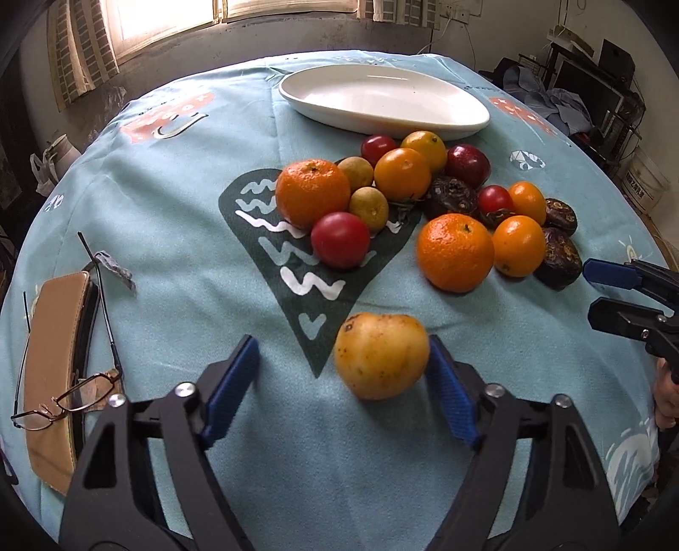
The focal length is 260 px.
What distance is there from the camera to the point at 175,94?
1.159 ft

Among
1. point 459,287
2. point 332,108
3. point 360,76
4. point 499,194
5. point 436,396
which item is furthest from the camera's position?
point 360,76

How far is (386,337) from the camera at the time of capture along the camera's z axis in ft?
0.30

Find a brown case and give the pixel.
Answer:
(55, 352)

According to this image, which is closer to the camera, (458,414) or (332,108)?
(458,414)

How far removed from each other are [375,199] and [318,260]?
4.9cm

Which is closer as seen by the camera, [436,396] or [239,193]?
[436,396]

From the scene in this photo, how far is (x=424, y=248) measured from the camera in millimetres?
129

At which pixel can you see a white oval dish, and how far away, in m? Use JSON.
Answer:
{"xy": [382, 100], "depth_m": 0.284}

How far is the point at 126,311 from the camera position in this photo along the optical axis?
0.12 metres

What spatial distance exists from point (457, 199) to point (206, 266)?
0.541 feet

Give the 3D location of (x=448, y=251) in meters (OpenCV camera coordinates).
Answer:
(0.053, -0.009, 0.120)

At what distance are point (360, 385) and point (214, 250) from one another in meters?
0.11

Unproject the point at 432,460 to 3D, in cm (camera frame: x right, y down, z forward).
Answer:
(4.1, 8.5, 8.7)

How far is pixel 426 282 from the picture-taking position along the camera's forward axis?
0.14 meters

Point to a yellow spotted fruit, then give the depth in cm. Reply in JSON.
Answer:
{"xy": [381, 355], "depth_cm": 8.7}

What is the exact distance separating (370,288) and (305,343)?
4.4 centimetres

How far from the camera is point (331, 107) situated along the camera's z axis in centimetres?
19.1

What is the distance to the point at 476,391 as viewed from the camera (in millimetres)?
70

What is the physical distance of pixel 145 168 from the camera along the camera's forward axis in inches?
7.66
